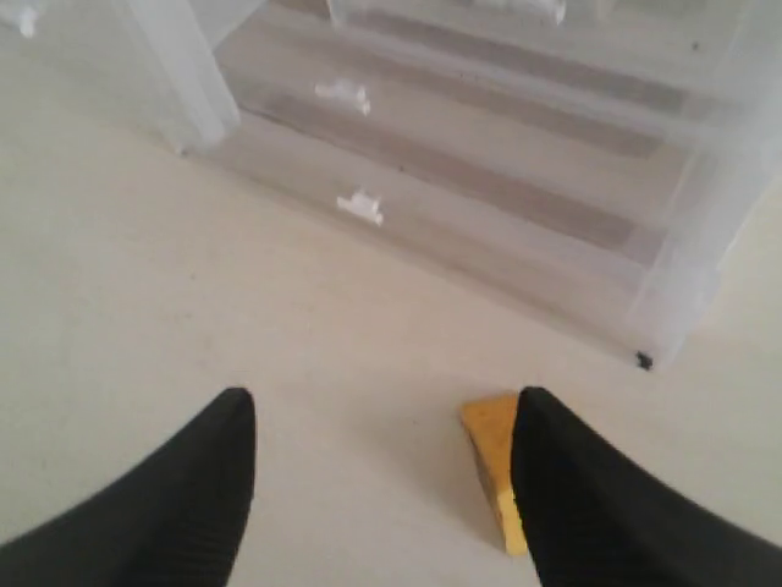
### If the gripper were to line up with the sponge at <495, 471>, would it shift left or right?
Pretty sure it's right.

